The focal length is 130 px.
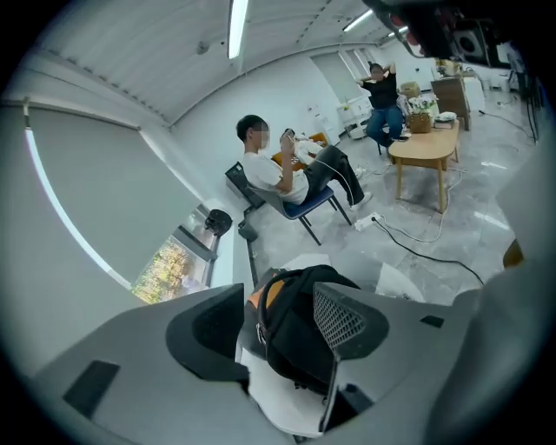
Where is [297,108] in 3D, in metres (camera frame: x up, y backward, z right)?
(3.152, -3.043, 0.529)

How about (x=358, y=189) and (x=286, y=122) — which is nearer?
(x=358, y=189)

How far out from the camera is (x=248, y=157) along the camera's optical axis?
0.91 m

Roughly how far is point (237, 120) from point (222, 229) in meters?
2.81

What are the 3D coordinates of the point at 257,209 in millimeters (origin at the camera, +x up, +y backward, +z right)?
(287, -3499, -570)

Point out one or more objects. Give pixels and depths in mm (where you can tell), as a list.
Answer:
- seated person (287, 174): 940 mm
- wooden table (421, 152)
- backpack (291, 348)
- white seat (278, 408)

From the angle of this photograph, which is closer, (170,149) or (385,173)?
(385,173)

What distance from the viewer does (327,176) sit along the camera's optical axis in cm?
105.6

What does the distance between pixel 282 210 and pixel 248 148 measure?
0.57 meters

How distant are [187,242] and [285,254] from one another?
3.992 ft

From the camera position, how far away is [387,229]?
96.1 cm

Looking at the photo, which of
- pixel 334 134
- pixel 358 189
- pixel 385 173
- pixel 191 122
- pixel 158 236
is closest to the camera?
pixel 158 236

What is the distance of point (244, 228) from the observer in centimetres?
224.3

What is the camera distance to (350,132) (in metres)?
2.78

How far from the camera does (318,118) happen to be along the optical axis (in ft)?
10.46

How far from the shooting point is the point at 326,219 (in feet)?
5.20

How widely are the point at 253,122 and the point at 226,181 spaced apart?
2668 mm

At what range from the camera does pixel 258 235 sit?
2417 mm
